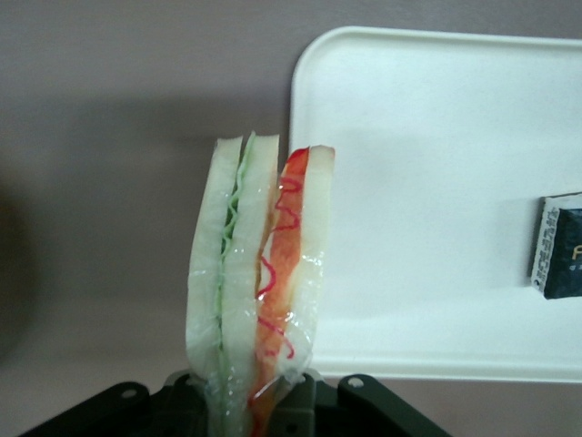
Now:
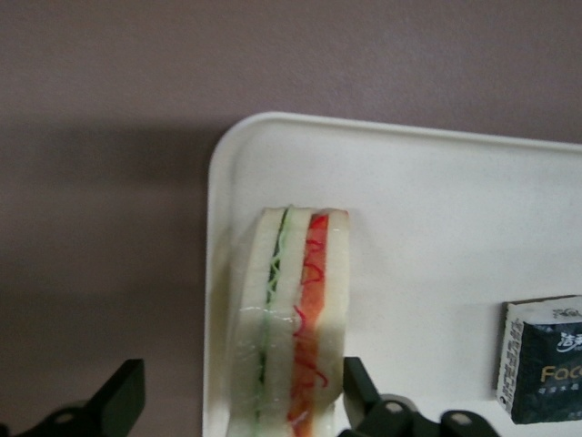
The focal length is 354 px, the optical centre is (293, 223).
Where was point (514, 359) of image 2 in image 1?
[549, 243]
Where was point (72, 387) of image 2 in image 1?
[173, 279]
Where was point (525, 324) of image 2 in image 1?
[560, 210]
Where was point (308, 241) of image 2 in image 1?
moved
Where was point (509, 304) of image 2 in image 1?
[547, 198]
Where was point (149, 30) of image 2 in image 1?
out of view
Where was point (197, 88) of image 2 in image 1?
[280, 9]
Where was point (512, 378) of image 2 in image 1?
[546, 261]
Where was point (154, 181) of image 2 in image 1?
[242, 96]
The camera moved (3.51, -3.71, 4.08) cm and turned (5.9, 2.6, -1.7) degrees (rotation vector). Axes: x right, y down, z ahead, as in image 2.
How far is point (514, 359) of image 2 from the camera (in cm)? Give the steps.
Match in image 1: (549, 243)
Lens distortion: small
Corrected for the turn = (549, 243) rotated by (-5.9, -2.6, 1.7) degrees = (527, 286)
Parallax in y = 286 - 359 = -73 px
Pixels from centre = 286 - 223 = 63 px
Depth = (focal length × move down - pixels from centre × move ahead) / parallax = (354 × (-3.71) - 63 × 4.08) / (-73) = (-1313.34 - 257.04) / (-73) = -1570.38 / (-73) = 21.5 cm
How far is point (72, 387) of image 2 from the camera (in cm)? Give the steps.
Match in image 1: (173, 279)
Lens distortion: small
Corrected for the turn = (173, 279) rotated by (-5.9, -2.6, 1.7) degrees = (150, 314)
Parallax in x = 150 - 72 = 78 px
Pixels from centre = 150 - 293 = -143 px
Depth = (focal length × move right - pixels from centre × move ahead) / parallax = (354 × 3.51 - (-143) × 4.08) / 78 = (1242.54 - (-583.44)) / 78 = 1825.98 / 78 = 23.4 cm
